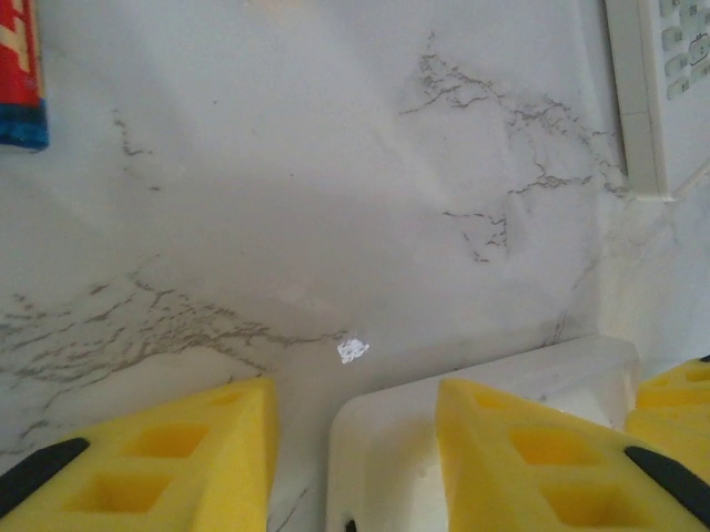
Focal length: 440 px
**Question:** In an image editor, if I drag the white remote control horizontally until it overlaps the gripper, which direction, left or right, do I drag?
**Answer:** left

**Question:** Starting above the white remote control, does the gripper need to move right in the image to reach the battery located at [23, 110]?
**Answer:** no

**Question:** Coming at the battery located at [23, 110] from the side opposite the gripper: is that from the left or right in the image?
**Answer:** left

